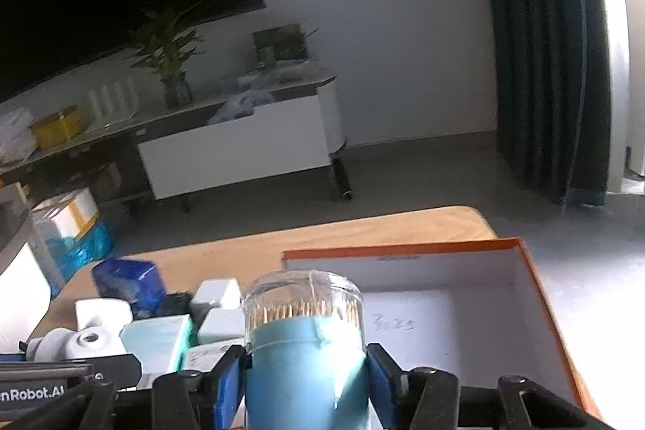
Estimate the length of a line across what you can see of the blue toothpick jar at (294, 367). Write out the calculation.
Physical size ≈ 3.4 cm
Edges: (246, 369), (365, 366)
Apparent size = sqrt((365 - 246)^2 + (369 - 366)^2) = 119 px
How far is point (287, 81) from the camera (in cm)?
127.8
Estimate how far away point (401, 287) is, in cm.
37.3
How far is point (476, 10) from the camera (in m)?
1.307
